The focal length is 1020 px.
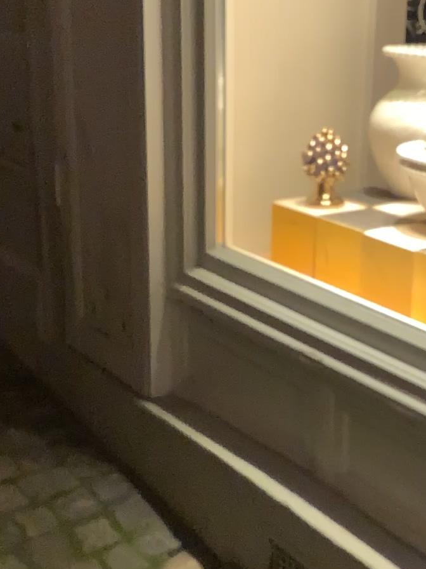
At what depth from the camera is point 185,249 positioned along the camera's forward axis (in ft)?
6.96

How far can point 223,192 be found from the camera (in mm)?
2171

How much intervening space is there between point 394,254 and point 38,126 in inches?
42.7

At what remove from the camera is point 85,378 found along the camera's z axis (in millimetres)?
2452

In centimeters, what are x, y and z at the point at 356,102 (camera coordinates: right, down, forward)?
(33, -42, 234)

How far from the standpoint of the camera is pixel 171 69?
6.54ft

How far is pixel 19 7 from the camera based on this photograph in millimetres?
2471

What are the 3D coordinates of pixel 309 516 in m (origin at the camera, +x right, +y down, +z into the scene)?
(0.16, 0.39, 1.73)

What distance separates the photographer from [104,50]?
214cm

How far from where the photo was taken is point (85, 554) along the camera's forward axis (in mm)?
2034

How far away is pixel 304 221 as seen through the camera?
2001mm

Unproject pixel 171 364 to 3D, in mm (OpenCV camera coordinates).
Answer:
(-89, 171, 2205)

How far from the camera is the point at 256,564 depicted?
1927mm
